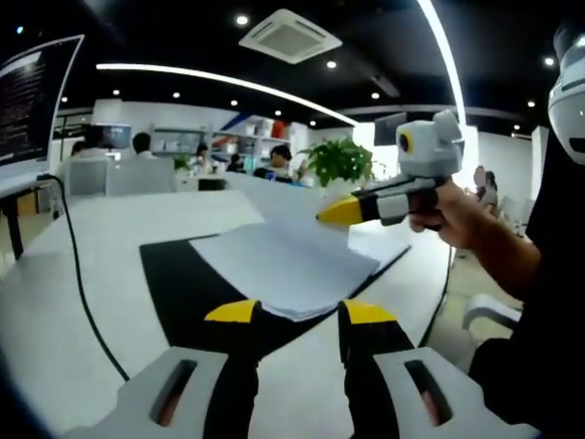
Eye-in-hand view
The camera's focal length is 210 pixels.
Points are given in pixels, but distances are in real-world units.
measured distance the spot at pixel (320,228) to the spot at pixel (217,159): 524.7 cm
measured depth of the spot at pixel (217,159): 490.6 cm
lens-to-spot at pixel (178,303) distance: 19.9 cm
